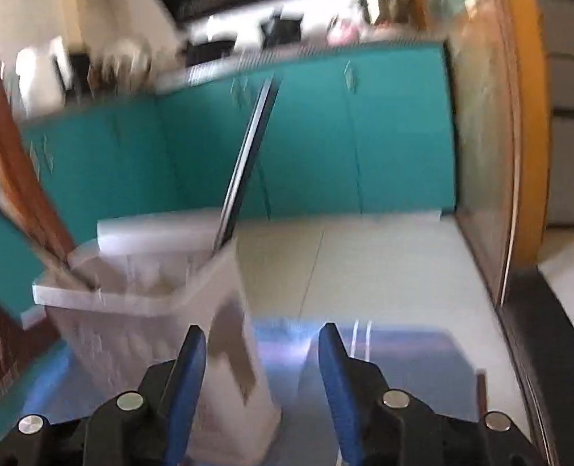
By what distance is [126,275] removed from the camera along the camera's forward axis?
0.773 ft

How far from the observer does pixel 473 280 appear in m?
1.035

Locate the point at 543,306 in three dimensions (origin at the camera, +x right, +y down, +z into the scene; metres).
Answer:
(0.776, 0.209, 0.827)

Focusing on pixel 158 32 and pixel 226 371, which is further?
pixel 158 32

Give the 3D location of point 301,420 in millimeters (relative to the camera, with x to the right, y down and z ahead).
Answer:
(13, 144, 243)

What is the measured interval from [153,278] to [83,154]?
1.063 m

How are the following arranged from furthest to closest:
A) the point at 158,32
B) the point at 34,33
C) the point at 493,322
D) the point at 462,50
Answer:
1. the point at 158,32
2. the point at 34,33
3. the point at 462,50
4. the point at 493,322

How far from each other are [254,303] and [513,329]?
0.824 meters

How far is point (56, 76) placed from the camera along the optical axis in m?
0.979

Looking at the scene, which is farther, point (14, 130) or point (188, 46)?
point (188, 46)

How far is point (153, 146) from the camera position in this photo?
1.440m

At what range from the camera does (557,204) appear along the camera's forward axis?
42.85 inches

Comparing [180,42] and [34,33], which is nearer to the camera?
[34,33]

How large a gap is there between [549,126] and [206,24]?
5.645ft

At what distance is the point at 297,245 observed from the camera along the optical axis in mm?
1478

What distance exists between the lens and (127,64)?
142.6cm

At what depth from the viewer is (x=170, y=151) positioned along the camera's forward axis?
1558mm

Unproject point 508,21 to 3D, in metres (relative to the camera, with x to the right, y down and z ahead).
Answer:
(0.495, -0.468, 0.551)

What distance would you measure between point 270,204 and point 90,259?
4.411 feet

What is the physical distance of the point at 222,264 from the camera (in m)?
0.193

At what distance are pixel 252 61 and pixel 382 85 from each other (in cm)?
52.6

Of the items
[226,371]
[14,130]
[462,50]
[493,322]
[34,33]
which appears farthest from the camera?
[34,33]

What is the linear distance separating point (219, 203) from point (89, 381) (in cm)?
136.8
